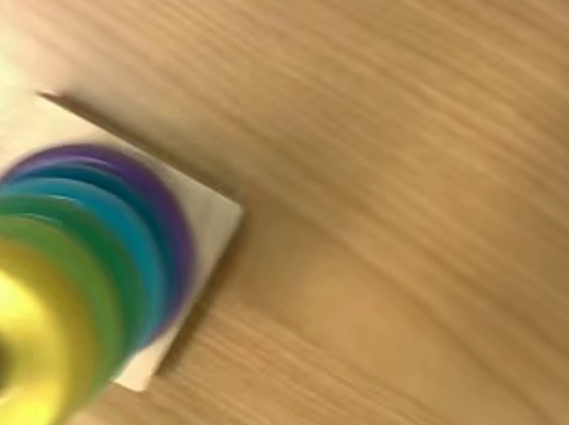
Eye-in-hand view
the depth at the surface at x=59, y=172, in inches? 8.6 inches.
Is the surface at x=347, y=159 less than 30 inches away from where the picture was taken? Yes.
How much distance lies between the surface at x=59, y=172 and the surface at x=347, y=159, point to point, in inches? 4.3 inches.
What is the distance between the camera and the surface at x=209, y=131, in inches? 10.8 inches.
